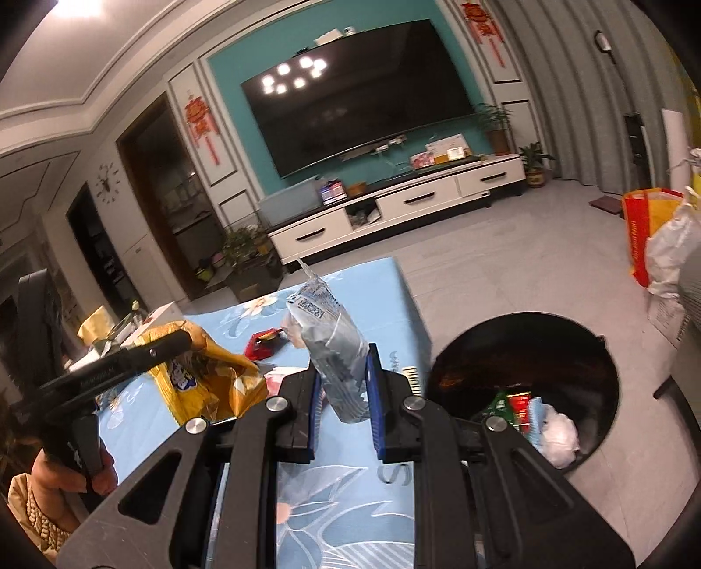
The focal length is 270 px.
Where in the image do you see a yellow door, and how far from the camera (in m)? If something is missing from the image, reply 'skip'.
skip
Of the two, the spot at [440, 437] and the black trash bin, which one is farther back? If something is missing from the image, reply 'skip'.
the black trash bin
